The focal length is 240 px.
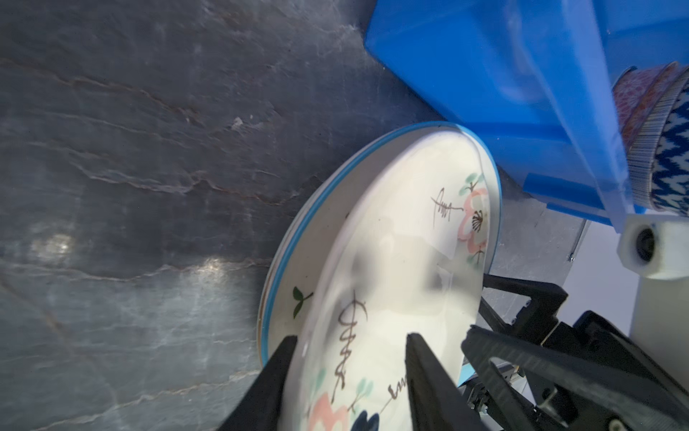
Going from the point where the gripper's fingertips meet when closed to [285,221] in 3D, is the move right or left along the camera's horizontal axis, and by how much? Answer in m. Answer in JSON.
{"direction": "left", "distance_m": 0.036}

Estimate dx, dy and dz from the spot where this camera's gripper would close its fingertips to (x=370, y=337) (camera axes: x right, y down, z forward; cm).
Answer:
(1.3, 1.6, 4.3)

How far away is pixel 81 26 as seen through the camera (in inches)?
3.20

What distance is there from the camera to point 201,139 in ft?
0.35

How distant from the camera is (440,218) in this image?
169 millimetres

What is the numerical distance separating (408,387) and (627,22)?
0.46 meters

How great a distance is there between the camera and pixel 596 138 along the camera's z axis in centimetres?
11.0

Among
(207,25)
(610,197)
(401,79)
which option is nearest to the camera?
(207,25)

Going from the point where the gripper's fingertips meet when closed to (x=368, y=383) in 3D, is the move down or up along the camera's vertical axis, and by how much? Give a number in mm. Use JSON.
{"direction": "down", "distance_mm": 40}

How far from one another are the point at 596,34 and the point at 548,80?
14mm

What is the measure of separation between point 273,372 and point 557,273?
66.6 cm

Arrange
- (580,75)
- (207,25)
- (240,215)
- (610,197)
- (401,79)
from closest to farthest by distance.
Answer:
(580,75)
(207,25)
(240,215)
(401,79)
(610,197)

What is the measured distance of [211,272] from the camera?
12.5 centimetres

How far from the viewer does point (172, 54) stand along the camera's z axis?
0.10 m

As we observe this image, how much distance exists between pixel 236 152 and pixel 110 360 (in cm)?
10.6

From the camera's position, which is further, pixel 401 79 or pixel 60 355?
pixel 401 79

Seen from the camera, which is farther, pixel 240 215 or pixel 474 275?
pixel 474 275

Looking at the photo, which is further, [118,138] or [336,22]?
[336,22]

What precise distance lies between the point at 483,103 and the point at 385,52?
60 mm

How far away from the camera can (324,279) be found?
0.09 metres

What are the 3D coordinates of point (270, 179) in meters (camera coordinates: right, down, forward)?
(-0.042, -0.016, 0.129)

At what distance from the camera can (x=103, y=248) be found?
0.10m

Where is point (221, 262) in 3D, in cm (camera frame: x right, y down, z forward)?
(-6.6, 2.5, 12.7)

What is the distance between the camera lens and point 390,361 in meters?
0.15

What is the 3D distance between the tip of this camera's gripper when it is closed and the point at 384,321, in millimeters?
58

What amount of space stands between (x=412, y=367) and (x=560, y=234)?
1.746 ft

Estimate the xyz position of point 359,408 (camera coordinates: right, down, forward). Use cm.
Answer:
(0.5, 9.9, 13.1)
